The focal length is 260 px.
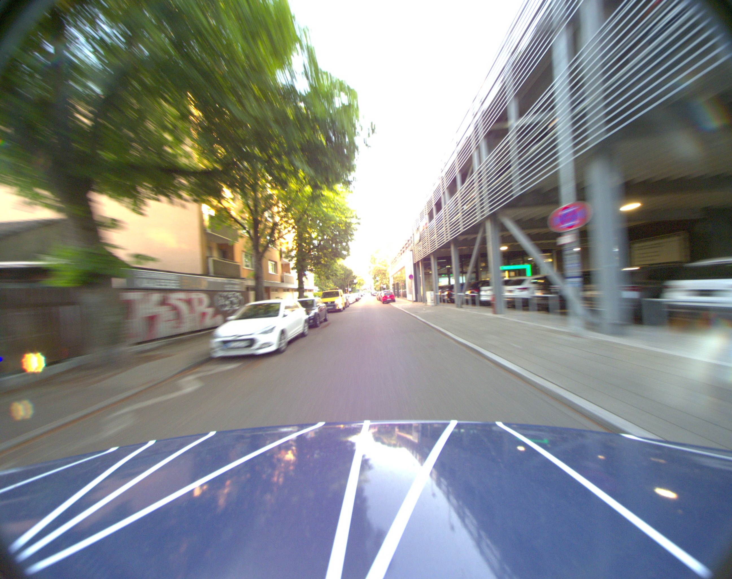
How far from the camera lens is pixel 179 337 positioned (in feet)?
30.8

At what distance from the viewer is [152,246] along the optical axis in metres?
15.0

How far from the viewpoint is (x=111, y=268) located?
20.0 feet

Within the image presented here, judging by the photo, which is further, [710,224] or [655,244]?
[655,244]

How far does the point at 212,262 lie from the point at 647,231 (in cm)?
3091

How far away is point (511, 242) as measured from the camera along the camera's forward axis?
21262mm

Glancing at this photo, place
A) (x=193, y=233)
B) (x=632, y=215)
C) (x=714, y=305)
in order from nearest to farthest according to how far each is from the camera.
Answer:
(x=714, y=305)
(x=193, y=233)
(x=632, y=215)

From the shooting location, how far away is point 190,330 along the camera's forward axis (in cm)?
983

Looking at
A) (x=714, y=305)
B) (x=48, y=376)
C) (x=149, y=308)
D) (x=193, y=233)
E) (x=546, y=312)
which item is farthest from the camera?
(x=193, y=233)

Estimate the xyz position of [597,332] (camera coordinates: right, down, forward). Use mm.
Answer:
(5611, 964, 6254)

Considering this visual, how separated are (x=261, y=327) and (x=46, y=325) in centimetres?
432

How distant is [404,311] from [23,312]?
55.6 ft

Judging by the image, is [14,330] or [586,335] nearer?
[14,330]

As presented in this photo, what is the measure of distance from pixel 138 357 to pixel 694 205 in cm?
2735

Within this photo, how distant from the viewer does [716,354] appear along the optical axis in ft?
15.1

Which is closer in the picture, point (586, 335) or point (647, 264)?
point (586, 335)

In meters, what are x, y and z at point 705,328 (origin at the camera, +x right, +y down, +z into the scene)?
(6.67, 0.70, 5.07)

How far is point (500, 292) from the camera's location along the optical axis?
1101cm

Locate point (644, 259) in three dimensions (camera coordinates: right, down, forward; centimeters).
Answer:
(2091, -244, 1941)

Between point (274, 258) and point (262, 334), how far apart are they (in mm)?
22340

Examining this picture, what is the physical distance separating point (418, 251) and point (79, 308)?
78.5 ft

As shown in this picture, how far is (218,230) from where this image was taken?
13841mm

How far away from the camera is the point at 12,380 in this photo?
5057 mm
